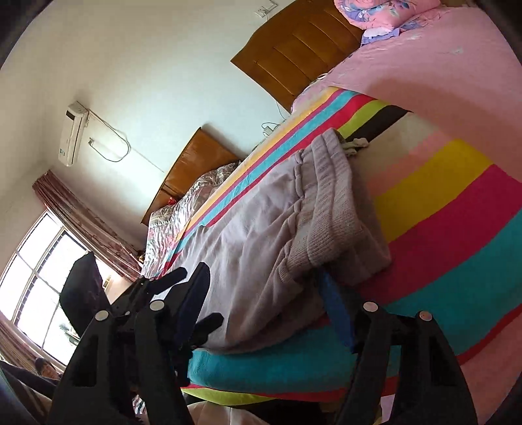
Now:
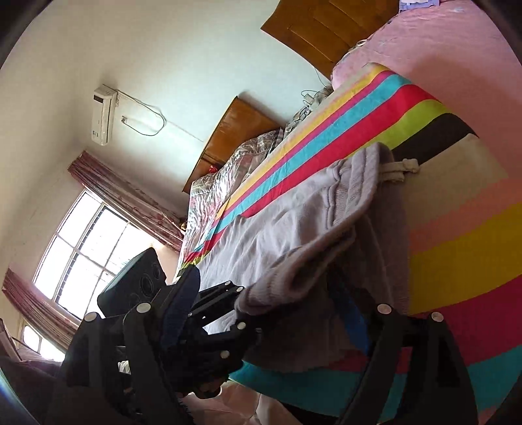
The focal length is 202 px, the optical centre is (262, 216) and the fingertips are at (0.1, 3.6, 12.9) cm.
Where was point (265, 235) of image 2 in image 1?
[231, 228]
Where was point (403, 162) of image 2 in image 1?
[354, 141]
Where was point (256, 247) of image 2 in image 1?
[221, 242]
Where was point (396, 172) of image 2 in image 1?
[349, 149]
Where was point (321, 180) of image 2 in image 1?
[284, 167]
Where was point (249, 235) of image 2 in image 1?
[212, 238]
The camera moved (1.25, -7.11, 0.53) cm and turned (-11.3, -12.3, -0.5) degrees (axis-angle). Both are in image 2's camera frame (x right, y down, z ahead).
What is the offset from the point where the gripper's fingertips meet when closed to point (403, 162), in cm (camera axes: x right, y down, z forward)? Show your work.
Match in image 1: (354, 141)
Lens distortion: large, but it has little effect on this depth
Without the rotation = (354, 141) rotated by (11.3, 12.3, 0.5) degrees = (429, 77)
Disparity in y = 77 − 162 = -85 px
Pixels from centre = 77 − 216 = -139 px
Depth = (focal length × move down − pixels from centre × move ahead) / disparity = (202 × (-7.11) − (-139) × 0.53) / (-85) = (-1436.22 − (-73.67)) / (-85) = -1362.55 / (-85) = 16.0 cm
Right of the camera ≈ 14.1 cm
Down from the camera ≈ -5.5 cm
From the fingertips = (right, down, depth) − fingertips = (14.1, -5.5, 16.0) − (0.1, 3.6, 12.9) = (14.0, -9.1, 3.1) cm
Between the fingers? no
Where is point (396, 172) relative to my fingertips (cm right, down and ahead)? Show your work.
Match in image 1: (349, 149)
Lens distortion: large, but it has little effect on this depth
Without the rotation = (349, 149) rotated by (11.3, 12.3, 0.5) degrees = (420, 89)
Disparity in y = 89 − 172 = -83 px
Pixels from centre = 89 − 216 = -127 px
Depth = (focal length × move down − pixels from centre × move ahead) / disparity = (202 × (-7.11) − (-127) × 0.53) / (-83) = (-1436.22 − (-67.31)) / (-83) = -1368.91 / (-83) = 16.5 cm
Right of the camera ≈ 13.3 cm
Down from the camera ≈ -4.4 cm
From the fingertips = (right, down, depth) − fingertips = (13.3, -4.4, 16.5) − (0.1, 3.6, 12.9) = (13.2, -8.0, 3.6) cm
Between the fingers? no
